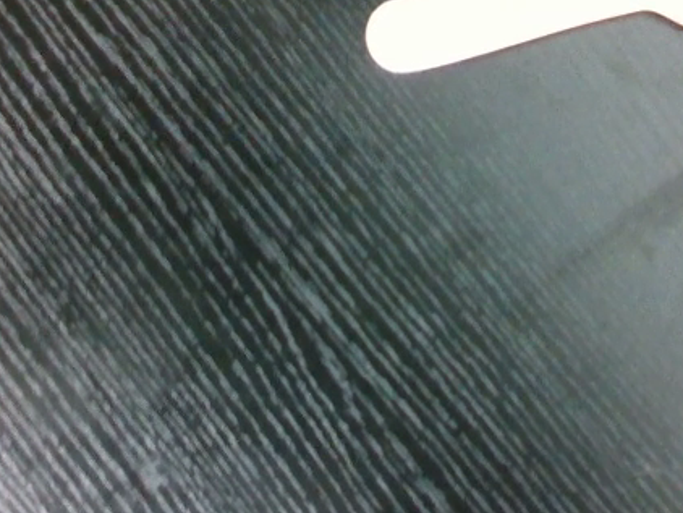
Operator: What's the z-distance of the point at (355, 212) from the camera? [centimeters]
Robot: 32.1 cm
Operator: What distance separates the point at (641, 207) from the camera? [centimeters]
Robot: 33.1 cm
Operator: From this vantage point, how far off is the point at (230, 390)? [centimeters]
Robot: 31.2 cm
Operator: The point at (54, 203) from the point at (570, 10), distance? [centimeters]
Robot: 18.0 cm
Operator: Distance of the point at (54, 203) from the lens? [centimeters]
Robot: 31.3 cm
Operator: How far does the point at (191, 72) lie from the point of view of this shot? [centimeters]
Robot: 32.1 cm
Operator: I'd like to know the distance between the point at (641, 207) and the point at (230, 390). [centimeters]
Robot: 15.0 cm
